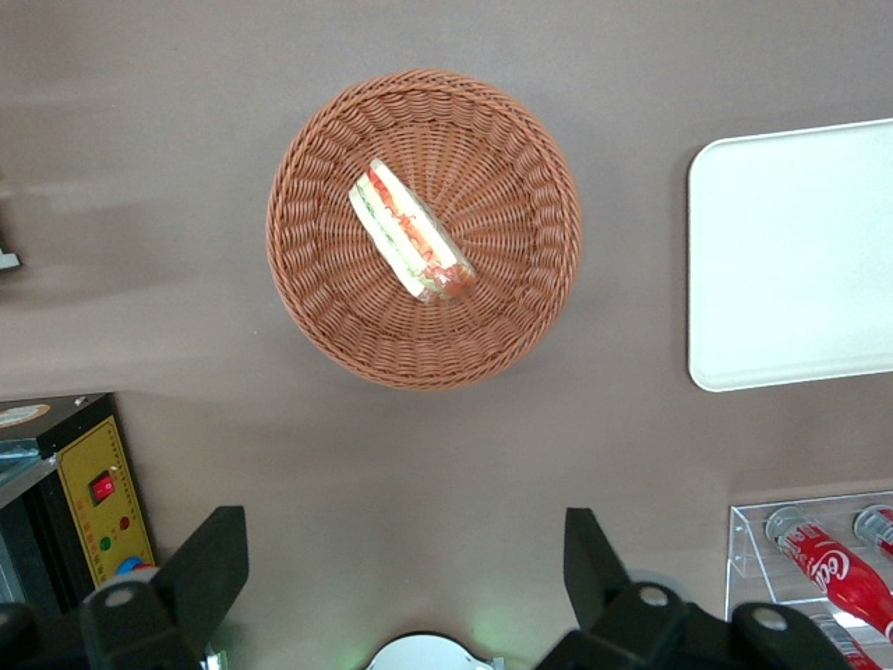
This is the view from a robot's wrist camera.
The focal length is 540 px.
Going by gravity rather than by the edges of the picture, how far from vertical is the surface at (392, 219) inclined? 47 degrees.
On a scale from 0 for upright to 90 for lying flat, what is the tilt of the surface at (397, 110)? 27 degrees.
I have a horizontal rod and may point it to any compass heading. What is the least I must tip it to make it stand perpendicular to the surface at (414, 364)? 37 degrees.
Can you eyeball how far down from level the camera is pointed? 75 degrees.
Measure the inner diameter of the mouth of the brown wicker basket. 27.3 cm.
